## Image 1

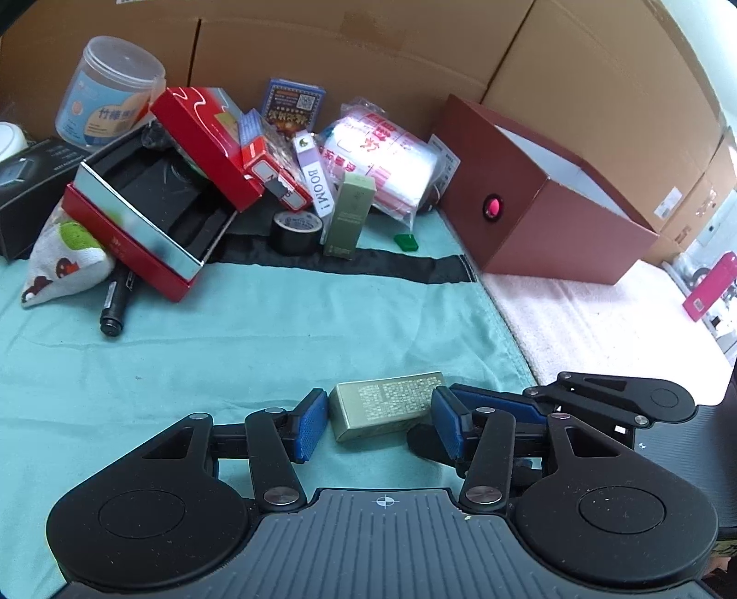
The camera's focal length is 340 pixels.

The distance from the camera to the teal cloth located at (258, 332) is 0.19 metres.
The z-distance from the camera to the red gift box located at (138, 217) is 0.14 metres.
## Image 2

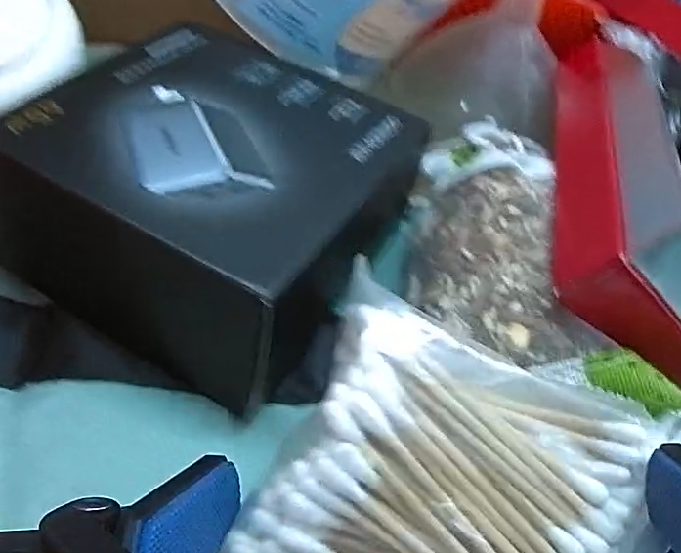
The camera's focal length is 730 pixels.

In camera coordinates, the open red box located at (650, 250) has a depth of 0.15 metres.
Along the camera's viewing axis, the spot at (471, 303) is 0.18 metres out.
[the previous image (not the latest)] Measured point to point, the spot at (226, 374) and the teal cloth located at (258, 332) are 0.03 metres apart.
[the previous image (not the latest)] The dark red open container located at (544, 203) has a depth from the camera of 0.25 metres.
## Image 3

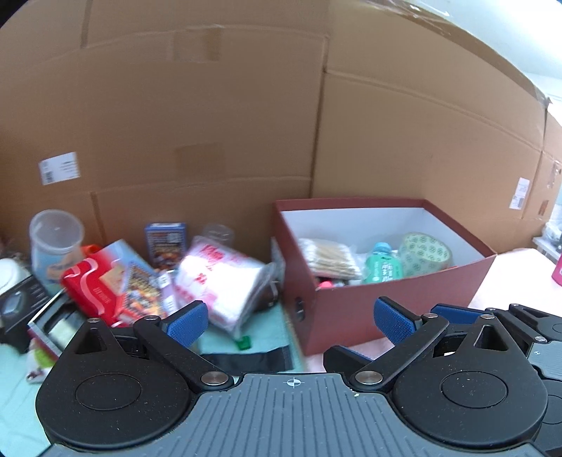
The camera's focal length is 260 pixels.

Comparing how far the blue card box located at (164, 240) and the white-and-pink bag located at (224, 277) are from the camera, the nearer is the white-and-pink bag.
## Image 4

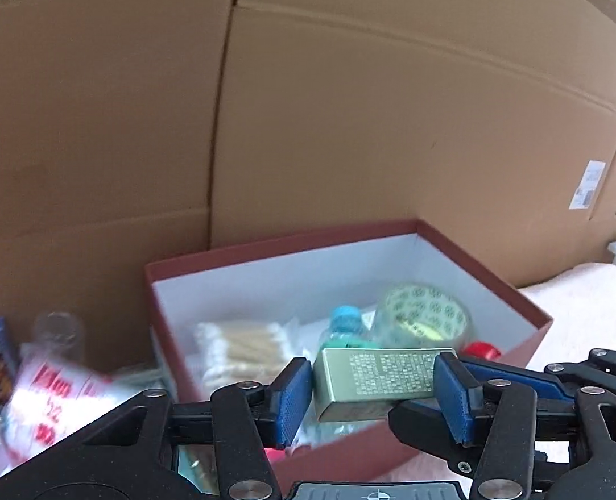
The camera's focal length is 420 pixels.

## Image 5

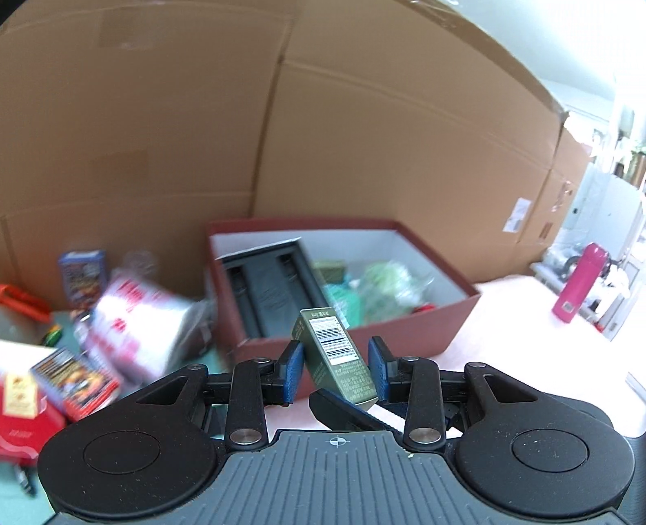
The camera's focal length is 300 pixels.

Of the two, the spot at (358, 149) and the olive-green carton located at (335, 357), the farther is the spot at (358, 149).
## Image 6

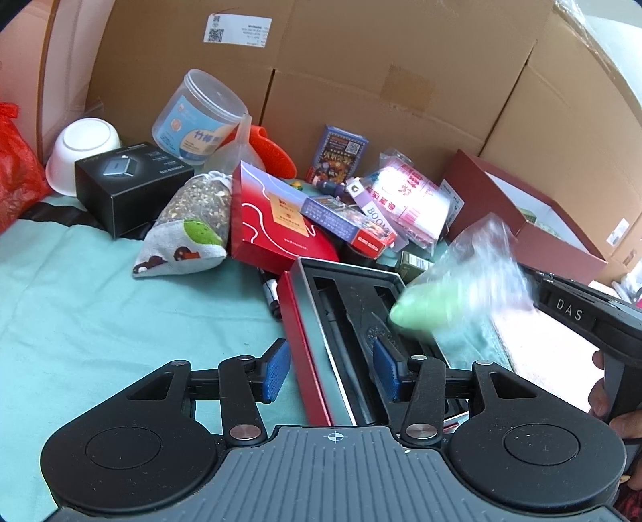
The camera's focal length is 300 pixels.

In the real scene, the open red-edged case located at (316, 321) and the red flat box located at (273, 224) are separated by 0.11 metres, point to point.
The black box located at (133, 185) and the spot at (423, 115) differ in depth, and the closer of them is the black box located at (133, 185).
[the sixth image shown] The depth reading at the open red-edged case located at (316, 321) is 0.16 metres.
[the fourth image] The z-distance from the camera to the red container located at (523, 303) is 0.34 metres.
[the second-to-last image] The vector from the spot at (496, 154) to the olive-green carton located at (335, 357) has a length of 0.53 metres.
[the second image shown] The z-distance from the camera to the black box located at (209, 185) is 0.18 metres.
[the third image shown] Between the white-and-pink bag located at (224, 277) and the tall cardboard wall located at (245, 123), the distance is 0.20 metres.
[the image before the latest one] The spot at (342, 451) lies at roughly 0.05 metres from the camera.
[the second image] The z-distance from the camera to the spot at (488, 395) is 0.15 metres.
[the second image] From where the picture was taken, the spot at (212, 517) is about 0.13 metres away.
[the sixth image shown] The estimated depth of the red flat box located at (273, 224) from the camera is 0.24 metres.
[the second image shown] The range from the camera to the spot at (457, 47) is 0.26 metres.
